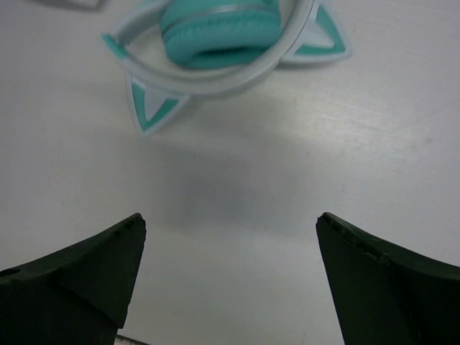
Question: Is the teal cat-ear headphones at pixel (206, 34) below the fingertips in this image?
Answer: no

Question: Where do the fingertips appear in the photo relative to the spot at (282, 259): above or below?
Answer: above

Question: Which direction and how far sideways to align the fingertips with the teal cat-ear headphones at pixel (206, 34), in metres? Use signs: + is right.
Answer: -0.015

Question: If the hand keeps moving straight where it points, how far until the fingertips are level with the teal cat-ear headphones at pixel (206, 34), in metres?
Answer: 0.110

